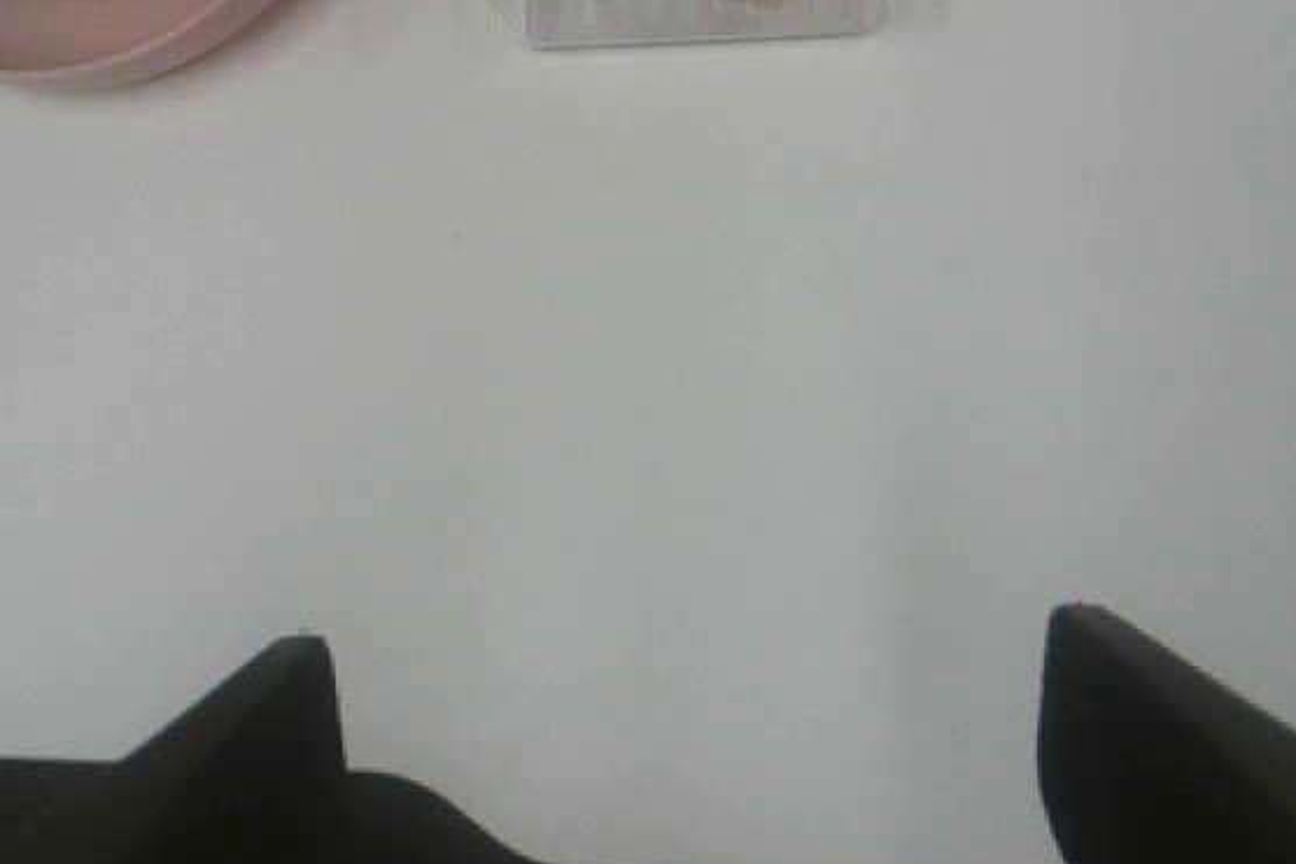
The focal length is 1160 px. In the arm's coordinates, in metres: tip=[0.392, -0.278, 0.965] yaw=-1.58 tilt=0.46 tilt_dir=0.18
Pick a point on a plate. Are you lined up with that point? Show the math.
Plate: pixel (99, 33)
Spot straight below the gripper: (720, 575)
Gap right in the picture ~ -0.215 m
Gap up in the picture ~ 0.182 m
Picture right, in the arm's axes = (cos(yaw), sin(yaw)) = (cos(-1.58), sin(-1.58)) = (-0.009, -1.000)
Picture up, in the arm's axes = (-sin(yaw), cos(yaw)) = (1.000, -0.009)
Move = gap right * picture right + gap up * picture up = -0.215 * (-0.009, -1.000) + 0.182 * (1.000, -0.009) = (0.184, 0.213) m
New position = tip + move = (0.392, -0.278) + (0.184, 0.213) = (0.576, -0.065) m
Distance to move = sqrt(0.184**2 + 0.213**2) = 0.281 m
Lined up (within 0.02 m)? 0.281 >= 0.02, so no
